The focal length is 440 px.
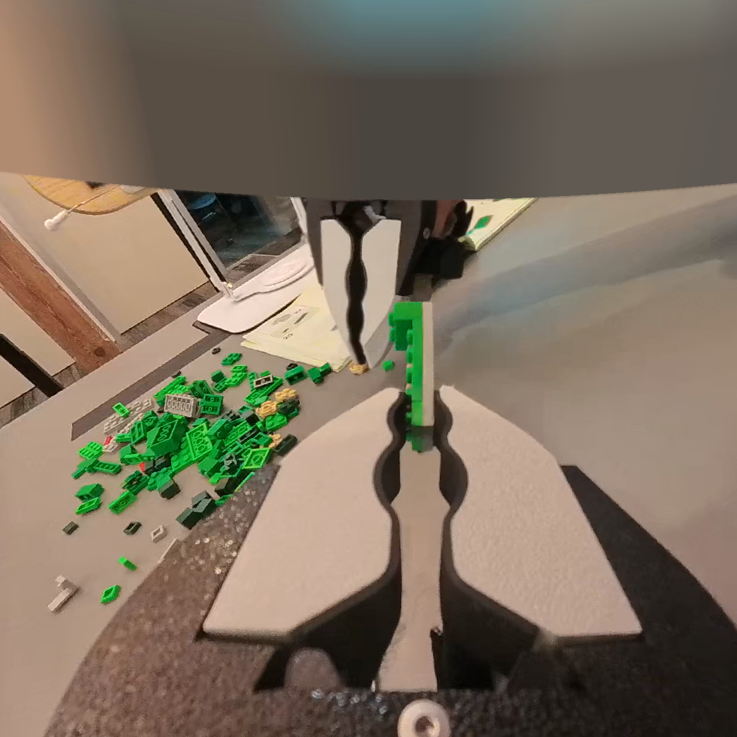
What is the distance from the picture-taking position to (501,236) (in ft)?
1.440

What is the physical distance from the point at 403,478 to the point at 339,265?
14.3cm

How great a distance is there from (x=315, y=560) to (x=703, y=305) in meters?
0.271

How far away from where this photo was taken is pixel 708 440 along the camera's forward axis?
0.555 ft

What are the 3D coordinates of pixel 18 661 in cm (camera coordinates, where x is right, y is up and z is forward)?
(-18.5, -15.8, 24.0)

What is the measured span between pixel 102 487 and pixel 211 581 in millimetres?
337

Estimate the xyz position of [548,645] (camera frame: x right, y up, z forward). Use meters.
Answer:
(0.026, -0.039, 0.055)

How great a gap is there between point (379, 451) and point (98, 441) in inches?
16.64

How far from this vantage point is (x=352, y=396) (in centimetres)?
31.7

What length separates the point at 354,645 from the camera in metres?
0.066

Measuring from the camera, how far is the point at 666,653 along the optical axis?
0.170 feet

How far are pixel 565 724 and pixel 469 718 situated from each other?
0.036ft

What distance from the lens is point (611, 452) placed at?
186 millimetres

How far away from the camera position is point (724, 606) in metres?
0.121

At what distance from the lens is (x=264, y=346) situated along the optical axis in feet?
1.499

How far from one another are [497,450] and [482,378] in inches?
7.13

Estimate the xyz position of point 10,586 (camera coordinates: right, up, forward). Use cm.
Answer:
(-23.2, -14.6, 30.3)

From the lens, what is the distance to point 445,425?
0.363ft
